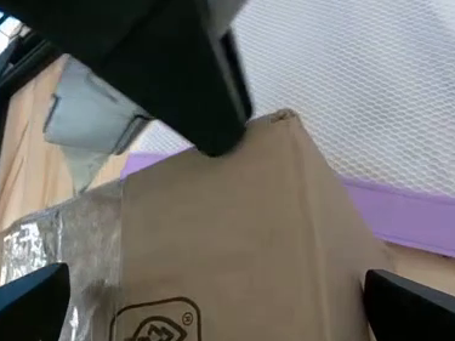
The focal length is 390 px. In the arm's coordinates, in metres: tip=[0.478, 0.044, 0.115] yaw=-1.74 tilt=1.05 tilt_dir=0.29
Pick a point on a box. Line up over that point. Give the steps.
Box: at (251, 238)
Where the gripper would land: (217, 285)
Gap right in the picture ≈ 0.019 m
Gap up in the picture ≈ 0.003 m
Picture right, in the arm's axes = (cos(yaw), sin(yaw)) = (cos(-1.74), sin(-1.74)) = (-0.168, -0.986)
Picture up, in the arm's axes = (-sin(yaw), cos(yaw)) = (0.986, -0.168)
Move = gap right · picture right + gap up · picture up = 0.019 · (-0.168, -0.986) + 0.003 · (0.986, -0.168) = (0.000, -0.019) m
New position = tip + move = (0.478, 0.044) + (0.000, -0.019) = (0.478, 0.025) m
Length of the move = √(0.000² + (-0.019)²) = 0.019 m
Already lined up (within 0.02 m)? 0.019 < 0.02, so yes
